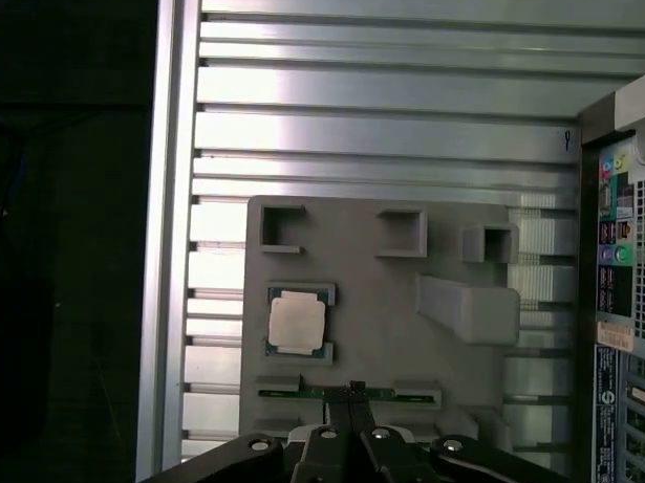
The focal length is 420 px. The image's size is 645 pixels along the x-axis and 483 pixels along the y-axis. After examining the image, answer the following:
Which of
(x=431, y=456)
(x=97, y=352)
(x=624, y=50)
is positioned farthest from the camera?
(x=97, y=352)

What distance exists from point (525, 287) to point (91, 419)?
4.133ft

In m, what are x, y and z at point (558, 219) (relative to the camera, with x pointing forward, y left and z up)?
(0.352, -0.200, 0.019)

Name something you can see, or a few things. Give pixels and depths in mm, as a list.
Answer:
- grey fixture plate [375, 333]: 342 mm
- thin green strip [303, 391]: 332 mm

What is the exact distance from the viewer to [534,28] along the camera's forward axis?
0.36m

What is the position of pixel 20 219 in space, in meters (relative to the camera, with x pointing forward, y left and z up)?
(1.198, 0.882, 0.064)

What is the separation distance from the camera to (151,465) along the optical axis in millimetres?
343

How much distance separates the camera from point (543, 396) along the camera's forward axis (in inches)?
13.70

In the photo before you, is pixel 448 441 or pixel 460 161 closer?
pixel 448 441

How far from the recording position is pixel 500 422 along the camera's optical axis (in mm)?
313

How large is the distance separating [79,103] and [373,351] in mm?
1214

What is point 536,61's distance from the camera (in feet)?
1.17

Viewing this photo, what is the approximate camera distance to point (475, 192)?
353 mm

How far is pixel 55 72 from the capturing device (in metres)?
1.21

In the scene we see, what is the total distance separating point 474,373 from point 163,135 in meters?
0.33

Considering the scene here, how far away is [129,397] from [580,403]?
1.18 metres

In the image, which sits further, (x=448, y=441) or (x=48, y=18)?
(x=48, y=18)

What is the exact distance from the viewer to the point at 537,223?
1.153 ft
